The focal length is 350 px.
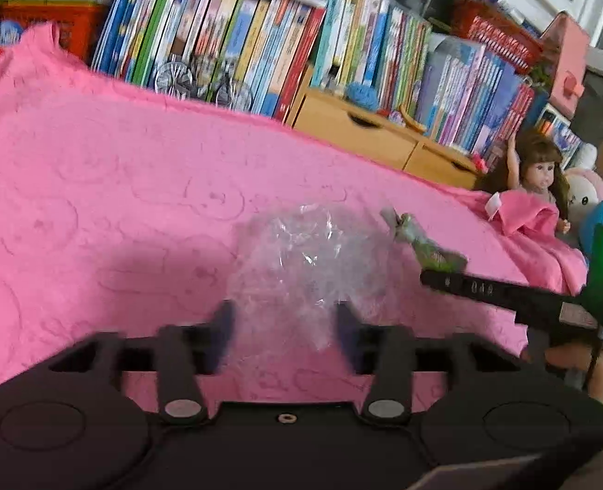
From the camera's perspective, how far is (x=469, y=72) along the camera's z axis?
55.2 centimetres

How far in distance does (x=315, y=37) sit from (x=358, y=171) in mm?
231

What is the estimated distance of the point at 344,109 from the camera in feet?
1.864

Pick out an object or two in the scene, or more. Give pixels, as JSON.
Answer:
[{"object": "clear plastic bag", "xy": [312, 256]}]

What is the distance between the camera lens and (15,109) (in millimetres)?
290

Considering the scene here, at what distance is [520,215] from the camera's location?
547mm

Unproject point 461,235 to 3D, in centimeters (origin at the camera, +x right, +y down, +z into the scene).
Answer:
(25.4, -1.3, 51.1)

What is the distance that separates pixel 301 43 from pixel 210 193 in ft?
1.120

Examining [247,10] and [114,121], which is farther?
[247,10]

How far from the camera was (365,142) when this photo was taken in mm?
605

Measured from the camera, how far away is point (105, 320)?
0.182 m

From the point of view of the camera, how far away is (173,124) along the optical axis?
0.418 meters

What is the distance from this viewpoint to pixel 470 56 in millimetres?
534

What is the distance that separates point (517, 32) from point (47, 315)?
85.2 cm

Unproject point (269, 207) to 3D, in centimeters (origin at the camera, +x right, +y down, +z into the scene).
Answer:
(-3.3, -3.8, 35.2)

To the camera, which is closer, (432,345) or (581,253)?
(432,345)

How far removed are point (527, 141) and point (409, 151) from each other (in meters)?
0.248

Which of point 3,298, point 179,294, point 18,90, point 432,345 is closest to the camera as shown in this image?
point 432,345
